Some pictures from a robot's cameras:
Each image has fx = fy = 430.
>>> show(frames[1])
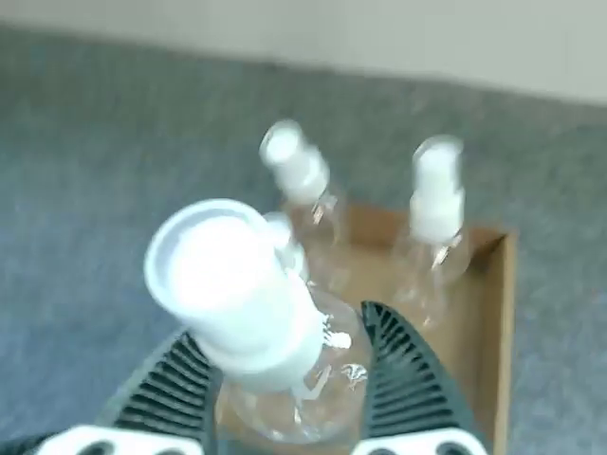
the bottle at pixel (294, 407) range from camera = 11 cm
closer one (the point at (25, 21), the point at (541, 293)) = The point at (541, 293)
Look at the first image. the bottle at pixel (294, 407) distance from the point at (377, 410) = 3 cm
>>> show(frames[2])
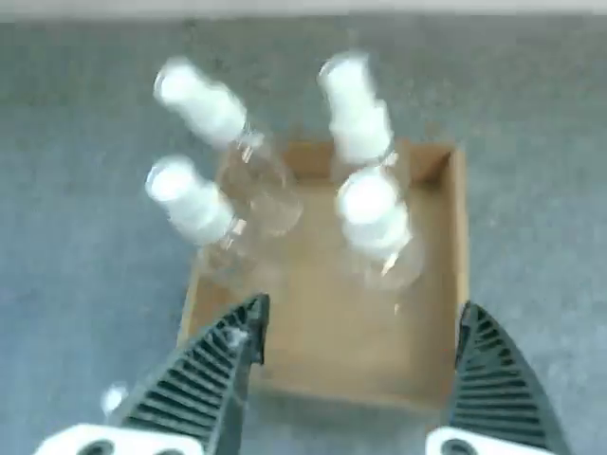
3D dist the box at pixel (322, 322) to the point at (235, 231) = 10 cm
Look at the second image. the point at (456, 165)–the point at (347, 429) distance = 17 cm
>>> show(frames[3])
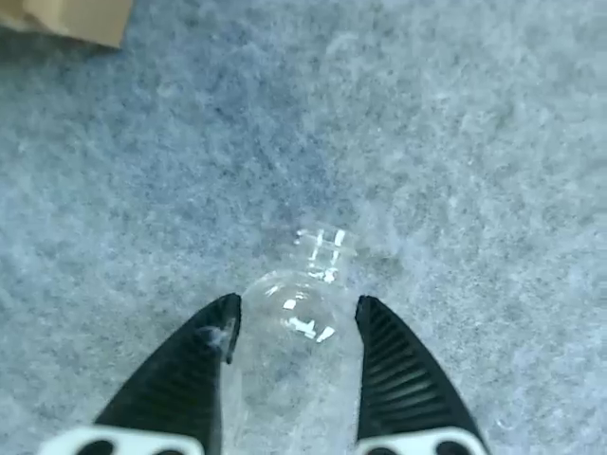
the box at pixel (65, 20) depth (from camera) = 8 cm
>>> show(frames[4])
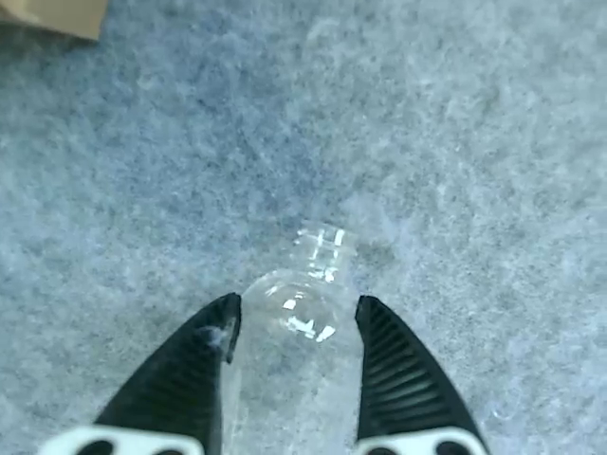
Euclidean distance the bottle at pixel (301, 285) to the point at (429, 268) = 4 cm
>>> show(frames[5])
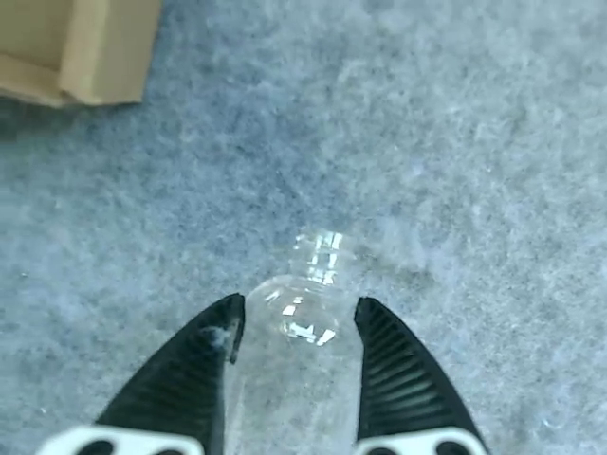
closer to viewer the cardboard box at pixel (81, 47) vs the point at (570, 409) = The cardboard box at pixel (81, 47)
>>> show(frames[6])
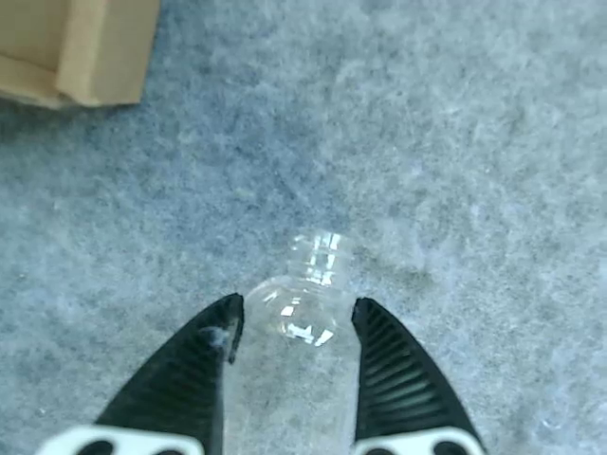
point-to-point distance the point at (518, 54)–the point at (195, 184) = 10 cm
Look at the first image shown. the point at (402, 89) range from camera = 40 cm
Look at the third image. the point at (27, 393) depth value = 15 cm
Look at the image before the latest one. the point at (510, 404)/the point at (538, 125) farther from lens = The point at (510, 404)
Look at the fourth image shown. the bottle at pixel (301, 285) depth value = 14 cm
